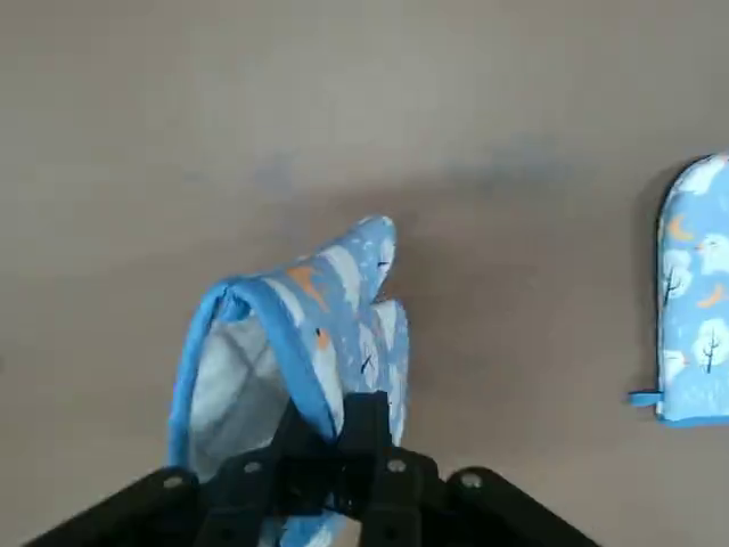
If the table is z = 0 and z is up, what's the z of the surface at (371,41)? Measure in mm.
It's 0 mm up.

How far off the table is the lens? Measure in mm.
The camera is at 398 mm.

